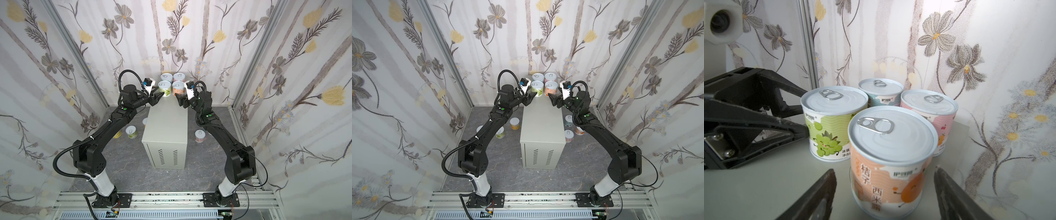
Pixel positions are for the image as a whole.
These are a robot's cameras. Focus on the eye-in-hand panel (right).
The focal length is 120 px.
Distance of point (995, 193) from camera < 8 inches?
nope
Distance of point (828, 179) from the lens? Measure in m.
0.086 meters.
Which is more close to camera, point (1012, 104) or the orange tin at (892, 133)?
That would be the orange tin at (892, 133).
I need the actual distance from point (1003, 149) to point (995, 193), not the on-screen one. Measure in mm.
I get 133 millimeters.
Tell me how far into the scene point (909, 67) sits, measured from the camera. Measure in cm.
The camera is 39.1 centimeters from point (909, 67).
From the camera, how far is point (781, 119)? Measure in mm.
About 127 millimeters from the camera.
